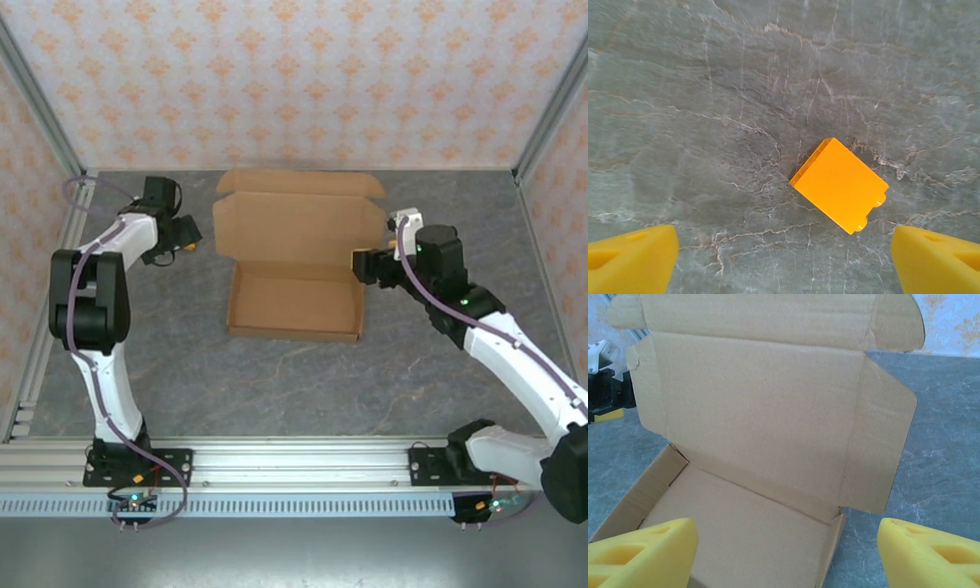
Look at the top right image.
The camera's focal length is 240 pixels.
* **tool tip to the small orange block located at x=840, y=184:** 4.0 cm
